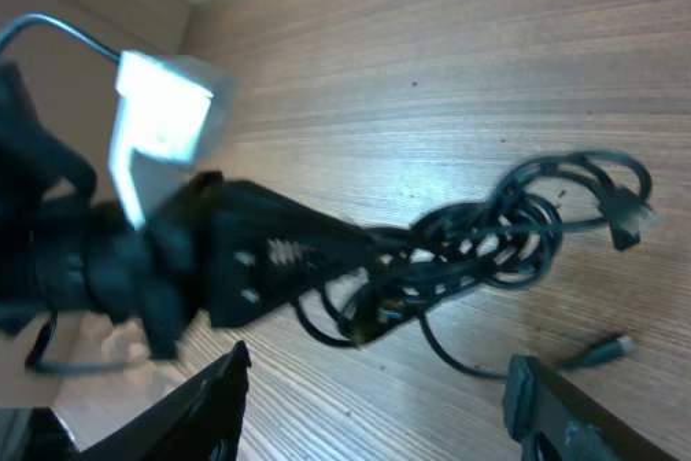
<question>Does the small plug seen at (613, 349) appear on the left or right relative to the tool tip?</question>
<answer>For the small plug seen at (613, 349), it's right.</answer>
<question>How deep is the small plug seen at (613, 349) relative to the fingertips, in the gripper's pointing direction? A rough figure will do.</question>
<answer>About 16 cm along the axis.</answer>
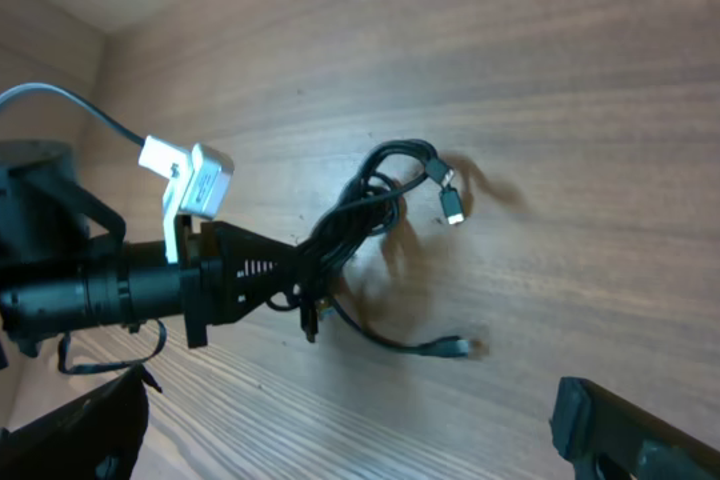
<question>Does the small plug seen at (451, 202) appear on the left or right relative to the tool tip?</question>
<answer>For the small plug seen at (451, 202), it's right.</answer>
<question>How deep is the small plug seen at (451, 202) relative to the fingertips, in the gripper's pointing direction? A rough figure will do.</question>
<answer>About 26 cm along the axis.</answer>
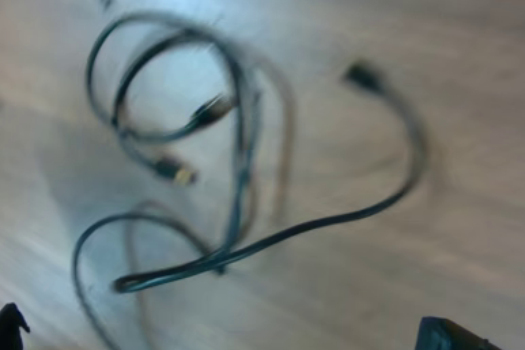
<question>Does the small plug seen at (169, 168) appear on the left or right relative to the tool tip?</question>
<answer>For the small plug seen at (169, 168), it's left.</answer>
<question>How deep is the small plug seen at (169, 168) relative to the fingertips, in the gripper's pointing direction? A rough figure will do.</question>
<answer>About 28 cm along the axis.</answer>
